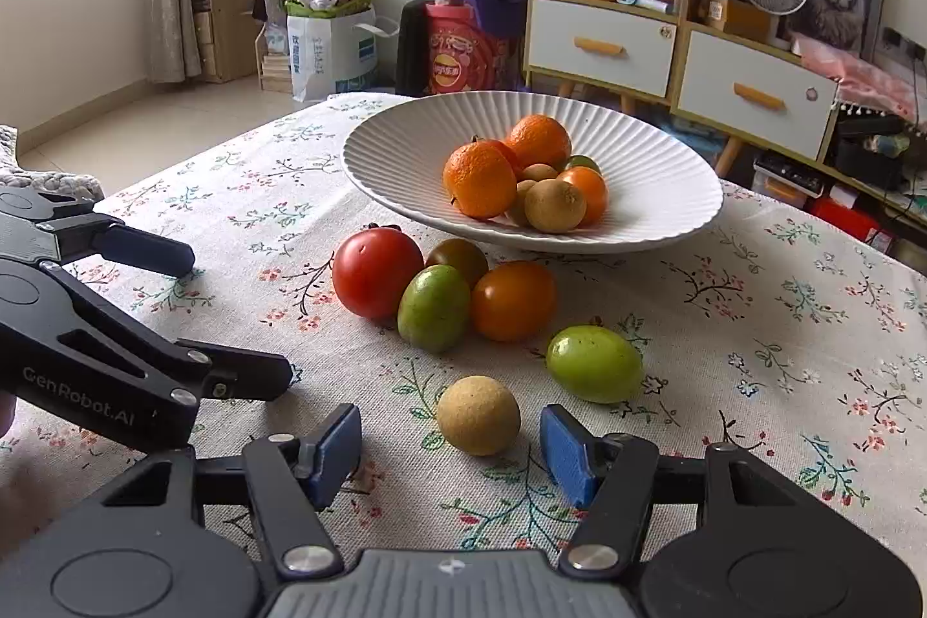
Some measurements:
The red tomato at 377,273 is offset from the orange fruit at 512,301, in the camera's directions, by 51 mm to the left, 11 mm up and 5 mm forward.
Vertical direction of the small round tan fruit at 479,415 from the red tomato at 377,273 in the frame: down
In image terms, the vertical direction the white ribbed plate at 402,151 must move to reach the orange fruit at 512,301 is down.
